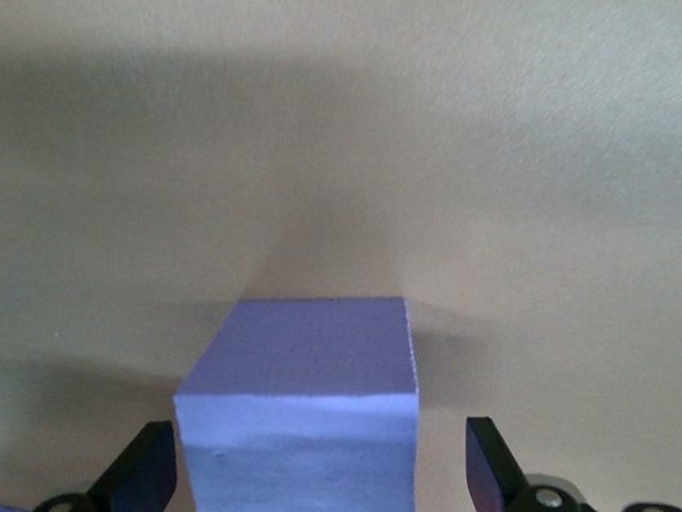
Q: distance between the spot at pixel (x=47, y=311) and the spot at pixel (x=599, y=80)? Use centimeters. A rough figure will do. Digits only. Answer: 20
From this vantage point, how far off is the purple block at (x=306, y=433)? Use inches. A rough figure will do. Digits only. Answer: 5
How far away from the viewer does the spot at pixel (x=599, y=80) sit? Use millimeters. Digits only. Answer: 145
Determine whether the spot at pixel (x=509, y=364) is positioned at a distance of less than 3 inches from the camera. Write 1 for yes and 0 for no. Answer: 0
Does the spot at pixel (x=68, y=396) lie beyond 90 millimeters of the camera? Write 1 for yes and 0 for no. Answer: 1
